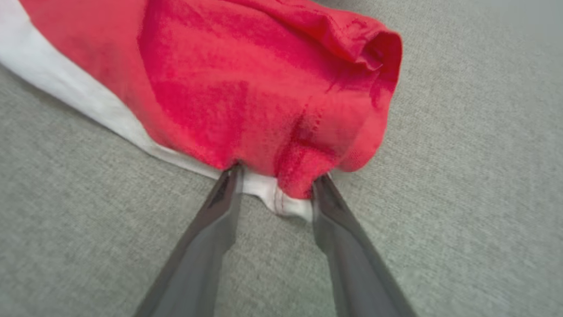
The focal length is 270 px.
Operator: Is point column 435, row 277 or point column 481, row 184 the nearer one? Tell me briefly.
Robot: Point column 435, row 277, by the look of it.
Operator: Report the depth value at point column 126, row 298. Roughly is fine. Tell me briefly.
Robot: Point column 126, row 298 sits about 8 centimetres away.
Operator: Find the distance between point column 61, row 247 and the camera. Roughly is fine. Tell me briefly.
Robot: Around 8 centimetres.
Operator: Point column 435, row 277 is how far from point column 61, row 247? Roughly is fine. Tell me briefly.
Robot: Approximately 13 centimetres.
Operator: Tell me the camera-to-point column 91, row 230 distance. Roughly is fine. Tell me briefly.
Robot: Maybe 9 centimetres.
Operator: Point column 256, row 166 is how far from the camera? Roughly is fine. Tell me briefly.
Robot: Around 10 centimetres.
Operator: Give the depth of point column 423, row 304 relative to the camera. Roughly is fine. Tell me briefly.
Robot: Looks like 10 centimetres.
